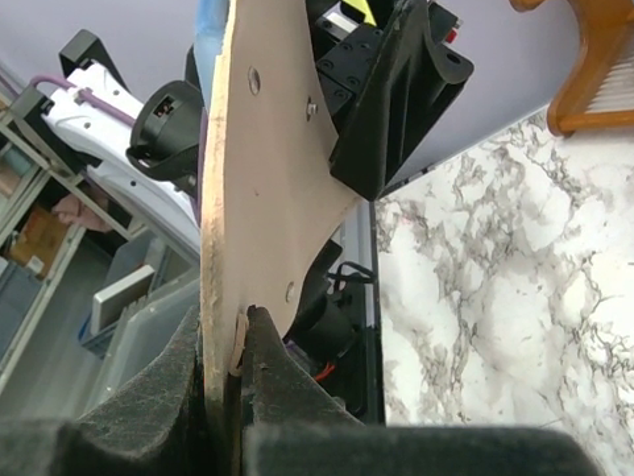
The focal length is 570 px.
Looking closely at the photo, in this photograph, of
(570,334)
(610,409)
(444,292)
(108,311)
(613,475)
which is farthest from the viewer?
(108,311)

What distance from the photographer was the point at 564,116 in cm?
63.2

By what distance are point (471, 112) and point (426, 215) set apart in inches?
6.57

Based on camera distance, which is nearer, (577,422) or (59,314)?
(577,422)

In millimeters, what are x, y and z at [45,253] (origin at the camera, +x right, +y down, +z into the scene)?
(-1223, 71, 2458)

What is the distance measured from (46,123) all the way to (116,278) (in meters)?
2.181

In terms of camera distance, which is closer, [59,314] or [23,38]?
[23,38]

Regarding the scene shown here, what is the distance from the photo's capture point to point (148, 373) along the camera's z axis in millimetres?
94

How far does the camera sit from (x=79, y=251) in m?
2.649

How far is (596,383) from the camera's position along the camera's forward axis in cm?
45.0

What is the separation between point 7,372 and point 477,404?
77.91 inches

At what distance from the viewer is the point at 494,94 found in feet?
2.497

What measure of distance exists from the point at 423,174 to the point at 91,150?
0.480 meters

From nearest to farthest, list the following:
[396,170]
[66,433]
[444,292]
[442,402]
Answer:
[66,433]
[396,170]
[442,402]
[444,292]

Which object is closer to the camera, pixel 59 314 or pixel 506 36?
pixel 506 36

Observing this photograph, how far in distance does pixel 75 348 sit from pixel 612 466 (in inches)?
92.22

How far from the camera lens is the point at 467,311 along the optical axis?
0.574 metres

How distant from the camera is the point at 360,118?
208 mm

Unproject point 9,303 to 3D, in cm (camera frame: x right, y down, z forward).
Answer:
(-121.5, 26.1, 214.1)

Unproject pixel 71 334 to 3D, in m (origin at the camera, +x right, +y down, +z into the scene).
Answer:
(-1.068, 0.419, 2.386)

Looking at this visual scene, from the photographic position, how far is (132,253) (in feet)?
8.421

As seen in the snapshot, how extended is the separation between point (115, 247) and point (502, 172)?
2497 mm

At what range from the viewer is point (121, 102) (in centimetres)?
42.7
